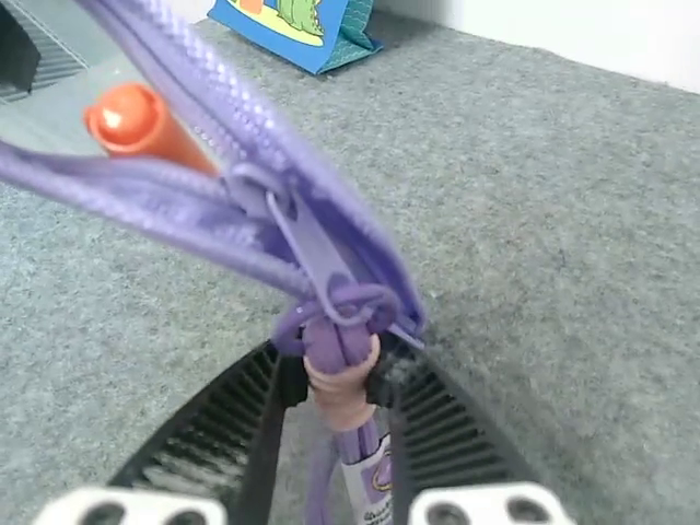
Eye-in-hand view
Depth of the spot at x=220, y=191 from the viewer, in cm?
9.4 centimeters
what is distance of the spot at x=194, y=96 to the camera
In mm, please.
95 millimeters
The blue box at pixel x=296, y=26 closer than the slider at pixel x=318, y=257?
No
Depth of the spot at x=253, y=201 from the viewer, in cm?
9.5 centimeters
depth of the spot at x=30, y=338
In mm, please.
287 millimeters
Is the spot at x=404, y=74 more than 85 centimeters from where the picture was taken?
No
